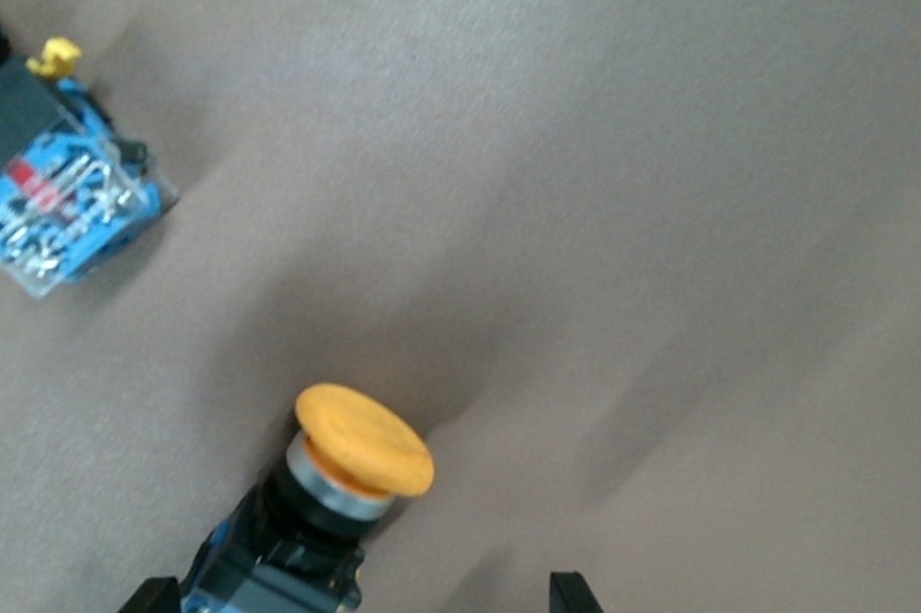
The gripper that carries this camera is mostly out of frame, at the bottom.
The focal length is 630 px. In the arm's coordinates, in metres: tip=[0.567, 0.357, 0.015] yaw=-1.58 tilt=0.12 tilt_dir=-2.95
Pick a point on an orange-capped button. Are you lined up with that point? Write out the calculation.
Orange-capped button: at (324, 519)
Spot straight below the gripper: (365, 586)
Offset right in the picture ≈ -0.008 m
Offset up in the picture ≈ 0.026 m
Picture right, in the arm's axes = (cos(yaw), sin(yaw)) = (cos(-1.58), sin(-1.58)) = (-0.009, -1.000)
Picture up, in the arm's axes = (-sin(yaw), cos(yaw)) = (1.000, -0.009)
Move = offset right · picture right + offset up · picture up = -0.008 · (-0.009, -1.000) + 0.026 · (1.000, -0.009) = (0.026, 0.008) m
Goal = tip + move = (0.567, 0.357) + (0.026, 0.008) = (0.593, 0.365) m
Length of the move = √(0.026² + 0.008²) = 0.027 m
Lined up (within 0.02 m)? 0.027 ≥ 0.02, so no
